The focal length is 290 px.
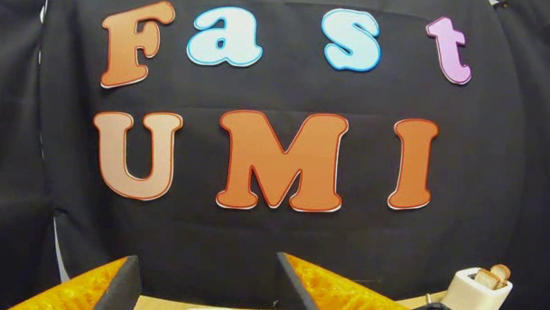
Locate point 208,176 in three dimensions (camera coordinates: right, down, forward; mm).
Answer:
(-187, 71, 797)

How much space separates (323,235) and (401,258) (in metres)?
0.299

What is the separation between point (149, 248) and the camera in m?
0.813

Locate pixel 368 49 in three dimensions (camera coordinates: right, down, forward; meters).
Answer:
(0.307, -0.355, 0.807)

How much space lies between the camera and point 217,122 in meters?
0.791

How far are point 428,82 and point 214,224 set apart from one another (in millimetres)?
834

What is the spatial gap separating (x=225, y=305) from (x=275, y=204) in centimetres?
42.9

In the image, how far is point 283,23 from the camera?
2.633ft

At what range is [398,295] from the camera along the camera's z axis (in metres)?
0.825

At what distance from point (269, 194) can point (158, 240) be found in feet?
1.258

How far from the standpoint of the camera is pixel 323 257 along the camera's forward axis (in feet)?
2.684

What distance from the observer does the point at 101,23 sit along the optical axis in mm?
772

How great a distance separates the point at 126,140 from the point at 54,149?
12.31 inches

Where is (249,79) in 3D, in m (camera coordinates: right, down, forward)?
(-0.067, -0.246, 0.798)

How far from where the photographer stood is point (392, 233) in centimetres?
82.3

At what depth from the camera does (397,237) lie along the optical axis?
0.824 metres

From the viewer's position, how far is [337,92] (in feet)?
2.645

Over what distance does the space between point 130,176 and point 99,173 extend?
5.45 inches
